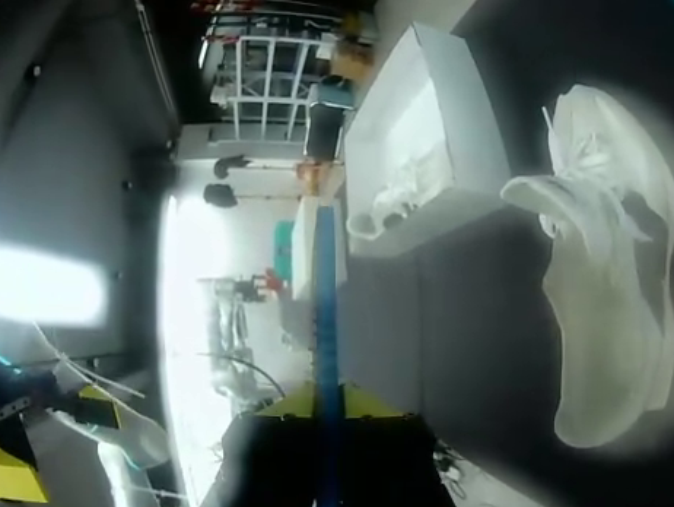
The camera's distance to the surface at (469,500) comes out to 4.0 ft.
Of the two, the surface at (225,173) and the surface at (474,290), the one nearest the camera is the surface at (474,290).
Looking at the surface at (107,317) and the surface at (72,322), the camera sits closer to the surface at (72,322).
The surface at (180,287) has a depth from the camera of 13.0 ft.
